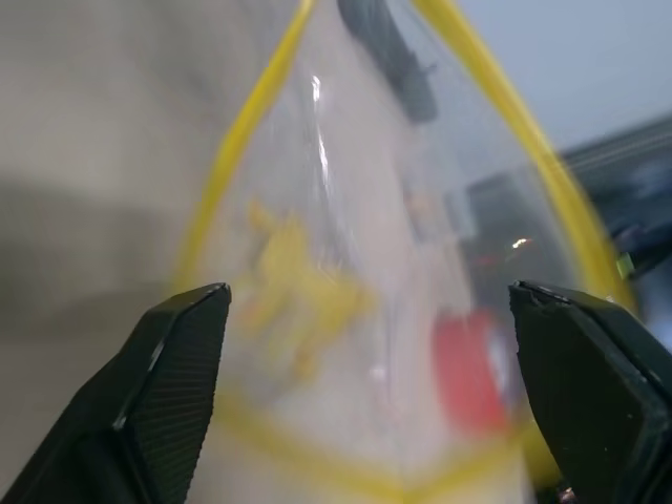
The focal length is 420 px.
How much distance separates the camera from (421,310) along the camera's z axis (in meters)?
0.350

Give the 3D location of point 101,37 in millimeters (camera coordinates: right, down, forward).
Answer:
(-68, -64, 119)

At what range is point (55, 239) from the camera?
0.301 feet

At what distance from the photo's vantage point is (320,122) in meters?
0.260

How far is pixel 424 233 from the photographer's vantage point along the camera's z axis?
41.5 cm

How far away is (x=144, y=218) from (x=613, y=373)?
0.112 m

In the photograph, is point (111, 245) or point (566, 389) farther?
point (111, 245)

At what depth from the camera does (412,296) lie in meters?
0.338

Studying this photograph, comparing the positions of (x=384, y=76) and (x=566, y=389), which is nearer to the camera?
(x=566, y=389)

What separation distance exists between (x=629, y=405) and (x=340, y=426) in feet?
0.449

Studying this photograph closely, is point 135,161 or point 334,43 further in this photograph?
point 334,43

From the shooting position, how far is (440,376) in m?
0.338

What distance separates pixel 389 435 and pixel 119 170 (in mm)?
188

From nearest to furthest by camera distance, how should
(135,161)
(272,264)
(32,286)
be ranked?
1. (32,286)
2. (135,161)
3. (272,264)

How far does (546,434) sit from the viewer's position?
0.080m

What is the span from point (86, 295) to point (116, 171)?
3.6 cm

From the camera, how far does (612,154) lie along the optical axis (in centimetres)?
77.4

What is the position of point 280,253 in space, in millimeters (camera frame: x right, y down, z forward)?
(-21, 0, 175)

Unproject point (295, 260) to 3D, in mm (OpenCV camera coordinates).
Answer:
(-16, 3, 185)

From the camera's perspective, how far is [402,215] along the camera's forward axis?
38.0 cm

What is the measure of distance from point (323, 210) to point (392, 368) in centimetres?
10.7

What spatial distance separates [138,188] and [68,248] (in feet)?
0.093

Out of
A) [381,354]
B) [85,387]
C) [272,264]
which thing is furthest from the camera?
[381,354]
